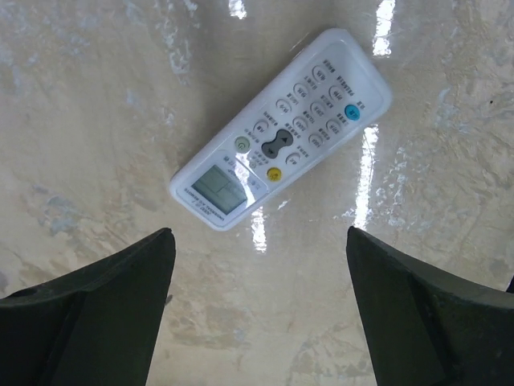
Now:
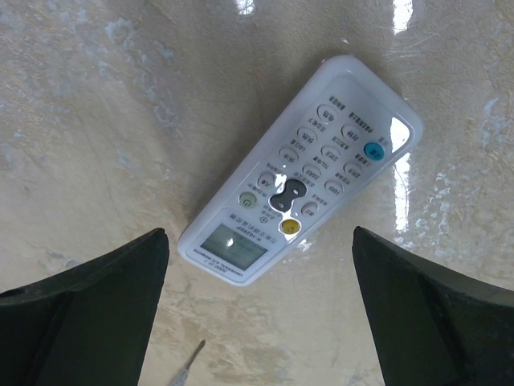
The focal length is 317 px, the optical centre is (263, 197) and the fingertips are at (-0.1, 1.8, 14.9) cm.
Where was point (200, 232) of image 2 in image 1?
[193, 171]
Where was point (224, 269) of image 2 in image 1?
[208, 212]
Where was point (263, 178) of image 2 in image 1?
[259, 125]
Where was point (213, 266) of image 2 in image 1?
[199, 207]
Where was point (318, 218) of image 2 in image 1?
[299, 168]
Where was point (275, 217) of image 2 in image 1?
[262, 163]
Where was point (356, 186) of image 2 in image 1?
[333, 143]
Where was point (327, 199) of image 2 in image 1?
[309, 152]
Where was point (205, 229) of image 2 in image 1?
[199, 169]
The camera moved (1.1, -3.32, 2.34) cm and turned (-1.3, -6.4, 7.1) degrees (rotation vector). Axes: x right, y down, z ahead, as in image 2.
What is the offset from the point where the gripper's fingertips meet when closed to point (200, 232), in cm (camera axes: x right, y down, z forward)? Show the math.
Same point in image 1: (193, 171)
Lens distortion: small
With the camera's turn undone = (193, 171) rotated by (1.3, 6.4, -7.1) degrees = (226, 171)
Disparity in y = 171 - 232 = -61 px
Pixels from centre = 171 - 197 = -26 px
Depth = (focal length × move down - pixels from centre × move ahead) / disparity = (317 × (-3.32) - (-26) × 2.34) / (-61) = (-1052.44 - (-60.84)) / (-61) = -991.6 / (-61) = 16.3 cm
Right of the camera = (x - centre x) × depth / focal length = (200 - 263) × 16.3 / 317 = -3.2 cm
Down from the camera = (y - centre y) × depth / focal length = (232 - 197) × 16.3 / 317 = 1.8 cm
From the fingertips = (right, down, depth) - fingertips = (-3.2, 1.8, 16.3) - (-0.1, 1.8, 14.9) = (-3.1, 0.0, 1.4) cm
Would closing now pinch that exact spot? maybe
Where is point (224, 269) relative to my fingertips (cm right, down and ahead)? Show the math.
Same point in image 1: (208, 212)
Lens distortion: small
With the camera's turn undone = (208, 212) rotated by (1.3, 6.4, -7.1) degrees = (246, 209)
Disparity in y = 209 - 269 = -60 px
Pixels from centre = 209 - 197 = 12 px
Depth = (focal length × move down - pixels from centre × move ahead) / disparity = (317 × (-3.32) - 12 × 2.34) / (-60) = (-1052.44 - 28.08) / (-60) = -1080.52 / (-60) = 18.0 cm
Right of the camera = (x - centre x) × depth / focal length = (224 - 263) × 18.0 / 317 = -2.2 cm
Down from the camera = (y - centre y) × depth / focal length = (269 - 197) × 18.0 / 317 = 4.1 cm
From the fingertips = (right, down, depth) - fingertips = (-2.2, 4.1, 18.0) - (-0.1, 1.8, 14.9) = (-2.1, 2.3, 3.1) cm
Would closing now pinch that exact spot? no
